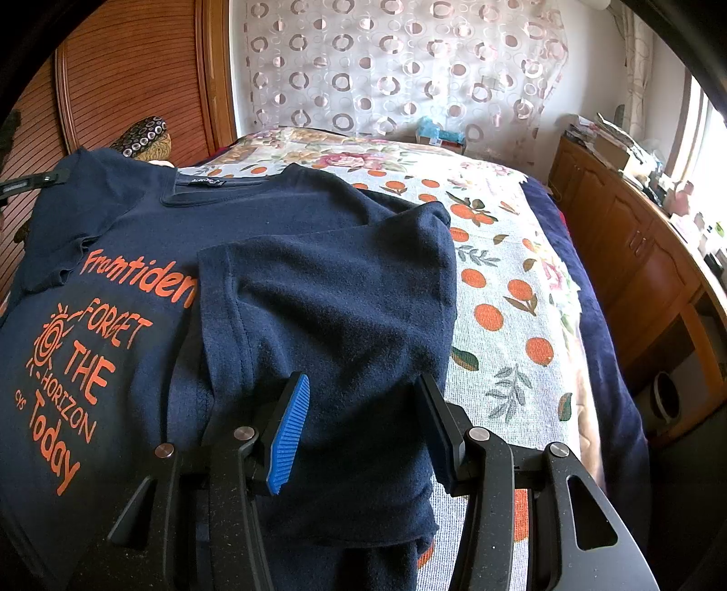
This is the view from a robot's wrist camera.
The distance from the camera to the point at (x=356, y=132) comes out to 167.7cm.
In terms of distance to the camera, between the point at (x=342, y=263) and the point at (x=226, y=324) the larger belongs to the point at (x=342, y=263).
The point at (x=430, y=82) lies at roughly 132.9cm from the camera.
